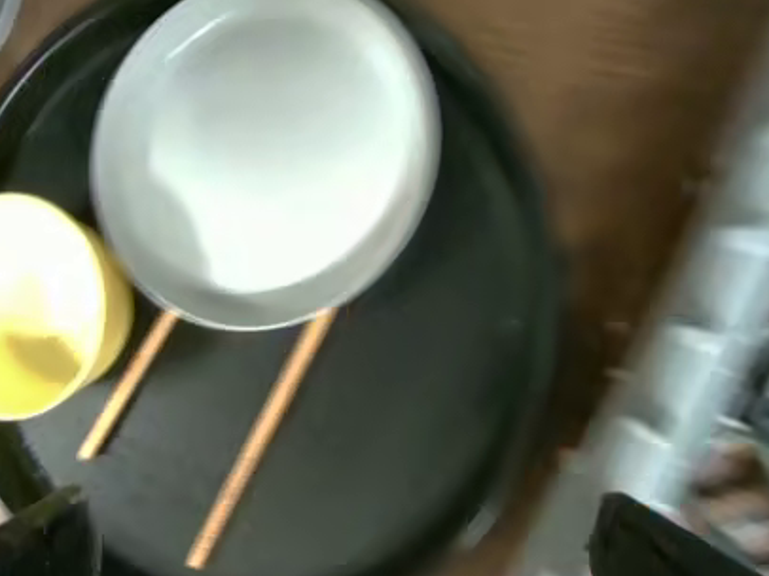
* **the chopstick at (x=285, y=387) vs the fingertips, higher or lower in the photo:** higher
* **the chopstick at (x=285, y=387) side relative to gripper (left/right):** left
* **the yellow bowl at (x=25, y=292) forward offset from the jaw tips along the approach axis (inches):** 10.5
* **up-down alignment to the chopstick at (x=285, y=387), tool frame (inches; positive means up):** -4.4
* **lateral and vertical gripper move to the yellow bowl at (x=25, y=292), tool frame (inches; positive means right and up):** -7.6, -3.2
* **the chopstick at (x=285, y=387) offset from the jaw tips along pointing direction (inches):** 8.4
